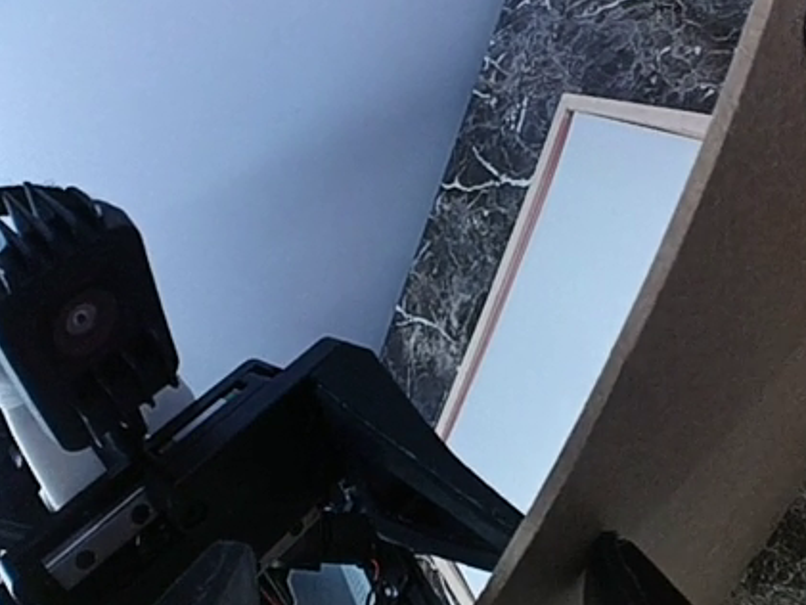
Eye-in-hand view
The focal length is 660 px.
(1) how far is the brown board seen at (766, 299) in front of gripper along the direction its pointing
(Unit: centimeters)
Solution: 1.0 cm
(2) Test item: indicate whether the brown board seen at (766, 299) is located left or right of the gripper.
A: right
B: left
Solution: A: right
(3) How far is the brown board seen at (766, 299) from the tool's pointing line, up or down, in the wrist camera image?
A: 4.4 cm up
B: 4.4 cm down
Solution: A: 4.4 cm up
